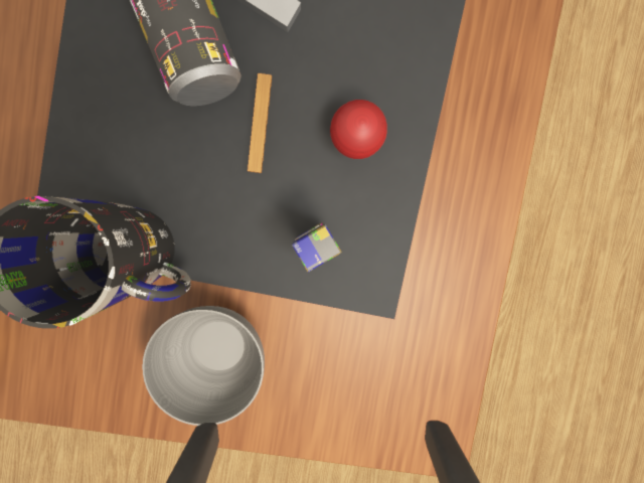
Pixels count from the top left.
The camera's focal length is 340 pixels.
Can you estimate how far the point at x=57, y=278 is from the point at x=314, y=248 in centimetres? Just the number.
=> 18
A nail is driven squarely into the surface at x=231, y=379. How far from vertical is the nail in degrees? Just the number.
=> 45
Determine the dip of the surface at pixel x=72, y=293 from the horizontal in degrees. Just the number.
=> 88
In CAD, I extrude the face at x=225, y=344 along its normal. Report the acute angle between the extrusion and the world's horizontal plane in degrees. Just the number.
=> 90
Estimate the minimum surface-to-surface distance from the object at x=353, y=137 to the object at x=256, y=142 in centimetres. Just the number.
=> 5
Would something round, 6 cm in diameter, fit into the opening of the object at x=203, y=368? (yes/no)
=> Yes
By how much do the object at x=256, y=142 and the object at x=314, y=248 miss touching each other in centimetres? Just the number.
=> 6
